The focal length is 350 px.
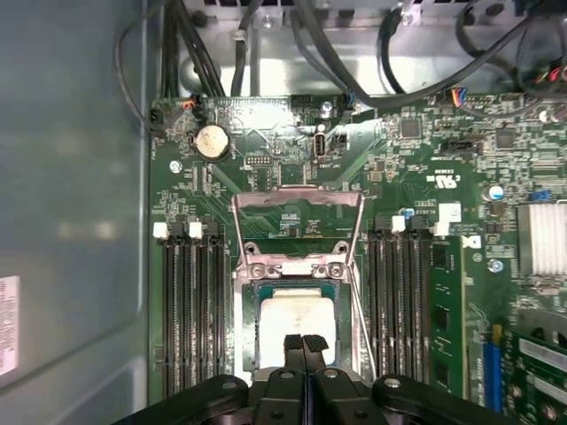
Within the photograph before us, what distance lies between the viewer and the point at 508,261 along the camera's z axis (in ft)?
0.694

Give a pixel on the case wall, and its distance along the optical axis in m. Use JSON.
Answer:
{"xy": [72, 204], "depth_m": 0.144}

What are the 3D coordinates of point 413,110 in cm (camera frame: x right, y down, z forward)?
(8.2, -6.6, 21.8)

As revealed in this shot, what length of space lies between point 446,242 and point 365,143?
0.247 ft

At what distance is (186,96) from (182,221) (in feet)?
0.286

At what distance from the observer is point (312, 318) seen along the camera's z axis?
20.4cm

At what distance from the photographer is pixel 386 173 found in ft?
0.708

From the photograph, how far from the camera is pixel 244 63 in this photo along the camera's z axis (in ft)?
0.778

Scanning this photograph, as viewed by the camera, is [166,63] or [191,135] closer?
[191,135]

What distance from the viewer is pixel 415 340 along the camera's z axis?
0.207 m

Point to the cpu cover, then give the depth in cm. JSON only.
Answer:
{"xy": [297, 200], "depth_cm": 21.5}

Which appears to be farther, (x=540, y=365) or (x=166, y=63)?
(x=166, y=63)

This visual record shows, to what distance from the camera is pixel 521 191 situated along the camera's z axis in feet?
0.702

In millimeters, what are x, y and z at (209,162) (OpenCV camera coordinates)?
(-45, -33, 218)

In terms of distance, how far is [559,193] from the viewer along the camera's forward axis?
0.213 m

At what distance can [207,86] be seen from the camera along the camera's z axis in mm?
230

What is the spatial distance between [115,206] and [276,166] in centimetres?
9.4

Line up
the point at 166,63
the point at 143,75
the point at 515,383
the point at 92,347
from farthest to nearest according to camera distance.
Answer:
the point at 166,63 → the point at 143,75 → the point at 515,383 → the point at 92,347

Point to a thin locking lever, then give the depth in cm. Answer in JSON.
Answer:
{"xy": [357, 305], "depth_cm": 20.9}

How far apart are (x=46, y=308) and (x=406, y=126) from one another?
207mm
